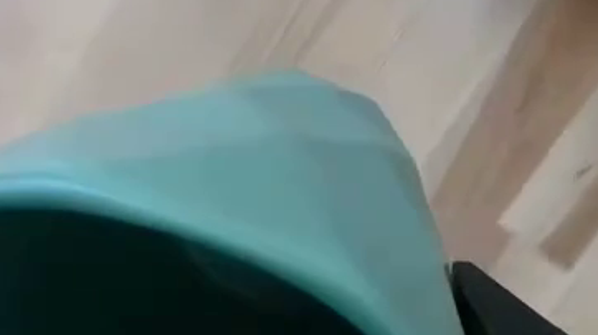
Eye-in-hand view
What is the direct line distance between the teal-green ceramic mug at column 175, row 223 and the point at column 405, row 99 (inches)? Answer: Just about 7.0 inches.
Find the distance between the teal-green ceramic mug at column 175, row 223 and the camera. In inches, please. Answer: It's roughly 2.3 inches from the lens.
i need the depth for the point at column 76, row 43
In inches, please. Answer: The depth is 8.9 inches.
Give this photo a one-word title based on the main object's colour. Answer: Teal
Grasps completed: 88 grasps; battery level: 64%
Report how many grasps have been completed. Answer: 88 grasps have been completed.
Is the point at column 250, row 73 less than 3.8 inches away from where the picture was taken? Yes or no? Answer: No
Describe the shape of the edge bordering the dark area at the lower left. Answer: The edge is a smooth, rounded curve.
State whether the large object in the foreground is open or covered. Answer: It is open, with its dark inside showing.
